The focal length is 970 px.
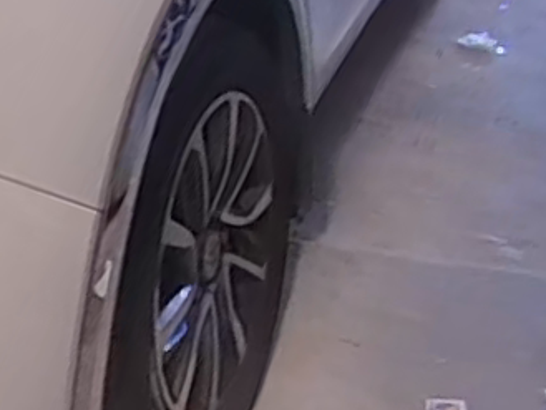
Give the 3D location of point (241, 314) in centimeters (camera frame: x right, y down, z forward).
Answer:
(-4.0, 13.7, 122.3)

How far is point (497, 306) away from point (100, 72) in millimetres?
832

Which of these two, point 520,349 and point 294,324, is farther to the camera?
point 294,324

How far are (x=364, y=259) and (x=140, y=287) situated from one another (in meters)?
0.495

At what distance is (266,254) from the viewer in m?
1.258

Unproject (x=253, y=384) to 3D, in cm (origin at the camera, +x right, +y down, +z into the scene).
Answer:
(-2.5, 22.6, 124.2)

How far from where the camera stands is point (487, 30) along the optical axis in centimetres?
174.9

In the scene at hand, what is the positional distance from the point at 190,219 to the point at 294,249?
0.457 meters

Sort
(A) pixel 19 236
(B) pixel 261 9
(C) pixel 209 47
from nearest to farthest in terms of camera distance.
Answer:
(A) pixel 19 236
(B) pixel 261 9
(C) pixel 209 47

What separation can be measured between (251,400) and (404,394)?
190 mm

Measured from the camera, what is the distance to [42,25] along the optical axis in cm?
159.7

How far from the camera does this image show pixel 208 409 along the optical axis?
116.1cm

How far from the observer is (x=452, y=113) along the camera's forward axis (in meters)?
1.677

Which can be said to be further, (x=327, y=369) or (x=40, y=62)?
(x=40, y=62)

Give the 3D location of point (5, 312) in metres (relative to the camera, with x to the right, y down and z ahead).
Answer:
(-0.208, 0.084, 0.760)

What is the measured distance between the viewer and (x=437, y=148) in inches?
64.26

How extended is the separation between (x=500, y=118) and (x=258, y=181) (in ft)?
1.849

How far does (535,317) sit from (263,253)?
1.157ft

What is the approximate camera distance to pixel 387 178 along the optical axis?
5.254 feet

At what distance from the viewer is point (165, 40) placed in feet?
4.115

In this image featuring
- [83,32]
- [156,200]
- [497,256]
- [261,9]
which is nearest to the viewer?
[156,200]

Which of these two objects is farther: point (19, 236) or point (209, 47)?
point (209, 47)

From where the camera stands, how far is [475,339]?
4.102 feet
